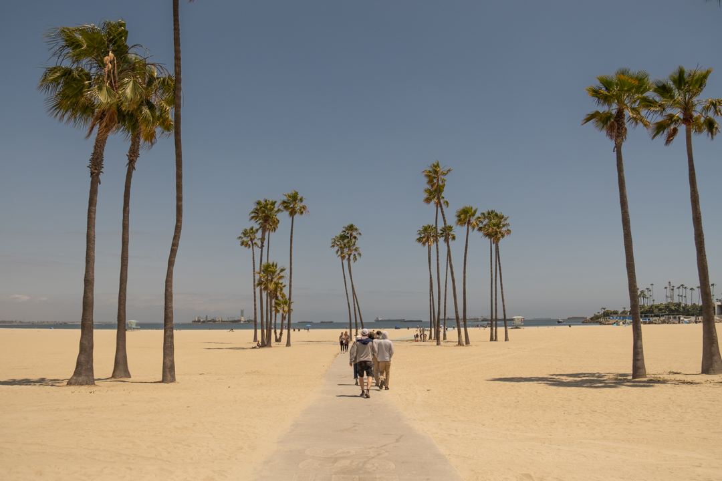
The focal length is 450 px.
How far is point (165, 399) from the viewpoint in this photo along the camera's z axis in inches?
451

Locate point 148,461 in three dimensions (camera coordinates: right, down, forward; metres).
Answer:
(-2.82, 2.92, 5.95)

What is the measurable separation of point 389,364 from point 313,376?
17.2 ft

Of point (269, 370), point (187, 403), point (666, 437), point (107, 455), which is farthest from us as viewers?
point (269, 370)

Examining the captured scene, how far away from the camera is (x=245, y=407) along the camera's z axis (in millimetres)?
10445

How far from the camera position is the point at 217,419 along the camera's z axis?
892 cm

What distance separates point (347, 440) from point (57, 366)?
21.4m

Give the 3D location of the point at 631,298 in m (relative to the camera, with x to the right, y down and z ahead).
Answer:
(9.37, 2.03, 15.59)

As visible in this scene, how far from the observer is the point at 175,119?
51.5ft

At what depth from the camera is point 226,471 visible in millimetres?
5516

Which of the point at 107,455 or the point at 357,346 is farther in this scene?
the point at 357,346

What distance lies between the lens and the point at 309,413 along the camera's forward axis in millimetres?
9289

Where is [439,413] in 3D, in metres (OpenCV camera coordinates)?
(1.73, 3.82, 9.90)

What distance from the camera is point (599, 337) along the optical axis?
52562 millimetres

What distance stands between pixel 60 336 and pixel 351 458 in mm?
73473

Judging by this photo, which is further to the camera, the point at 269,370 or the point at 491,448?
the point at 269,370

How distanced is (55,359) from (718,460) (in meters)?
30.9

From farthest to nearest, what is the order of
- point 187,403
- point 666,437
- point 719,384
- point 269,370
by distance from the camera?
point 269,370 > point 719,384 > point 187,403 > point 666,437

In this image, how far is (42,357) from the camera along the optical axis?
27922 mm

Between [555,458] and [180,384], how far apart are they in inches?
482

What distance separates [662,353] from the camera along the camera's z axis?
27.2 meters

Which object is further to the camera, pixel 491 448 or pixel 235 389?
pixel 235 389

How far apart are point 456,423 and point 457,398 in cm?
364
